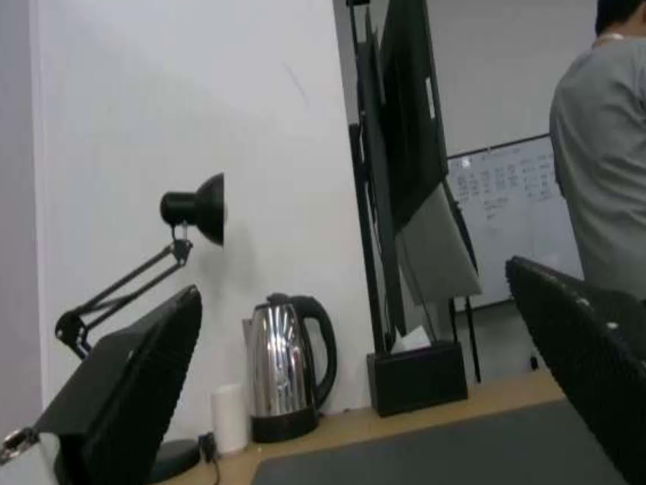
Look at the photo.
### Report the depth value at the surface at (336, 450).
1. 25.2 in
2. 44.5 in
1

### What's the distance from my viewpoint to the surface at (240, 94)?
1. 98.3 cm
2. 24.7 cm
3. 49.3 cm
1

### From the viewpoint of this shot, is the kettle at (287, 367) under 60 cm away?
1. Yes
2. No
2

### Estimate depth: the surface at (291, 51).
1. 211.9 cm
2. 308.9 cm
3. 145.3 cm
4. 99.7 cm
4

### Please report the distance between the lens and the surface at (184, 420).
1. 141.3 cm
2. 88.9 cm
2

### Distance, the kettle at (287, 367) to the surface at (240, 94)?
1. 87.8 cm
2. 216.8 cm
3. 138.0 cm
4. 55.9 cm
4

